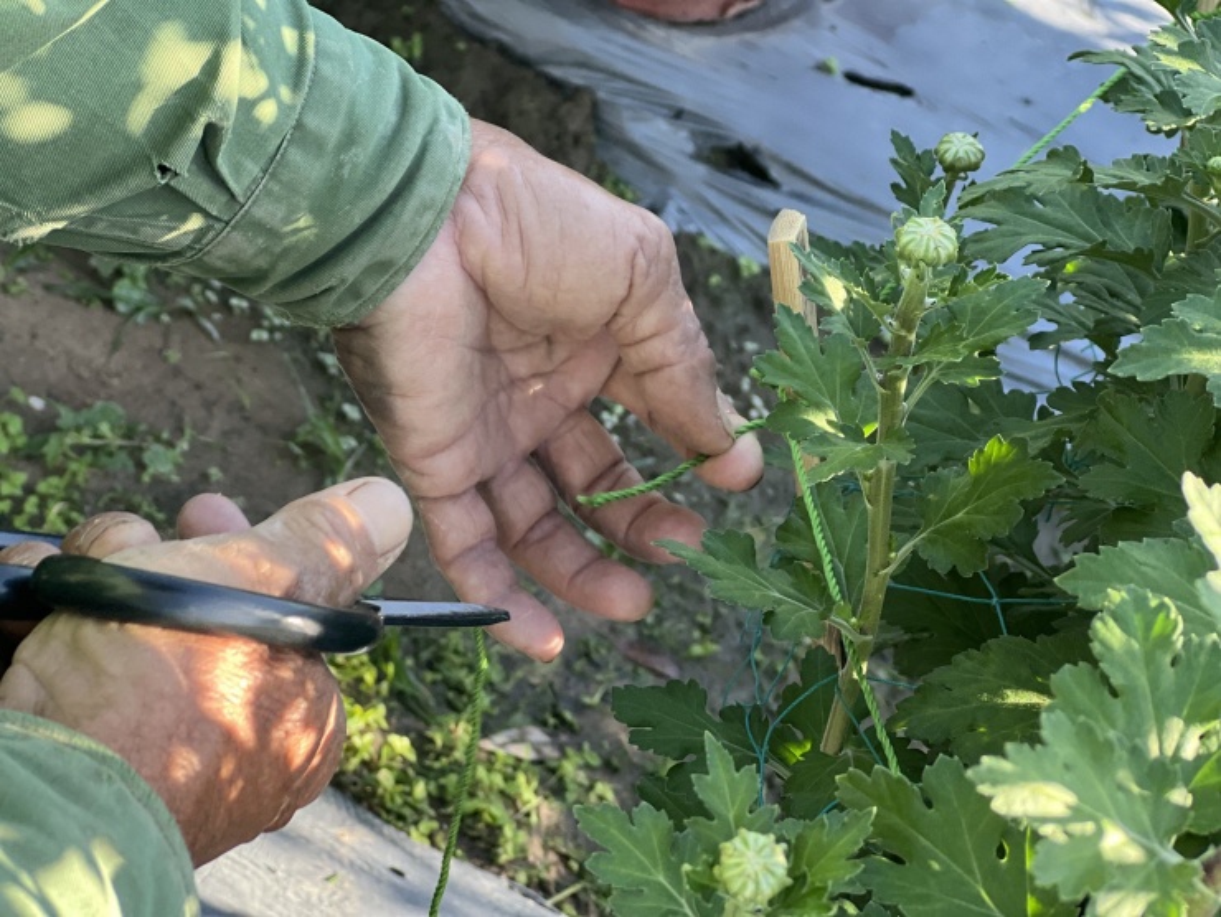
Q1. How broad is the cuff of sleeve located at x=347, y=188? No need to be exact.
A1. About 7cm.

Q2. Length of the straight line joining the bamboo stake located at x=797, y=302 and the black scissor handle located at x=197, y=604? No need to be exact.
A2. About 22cm.

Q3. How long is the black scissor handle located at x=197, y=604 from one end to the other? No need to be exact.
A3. About 11cm.

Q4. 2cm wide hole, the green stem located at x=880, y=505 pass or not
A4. Yes.

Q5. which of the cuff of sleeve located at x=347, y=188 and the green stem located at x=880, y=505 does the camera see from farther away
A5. The cuff of sleeve.

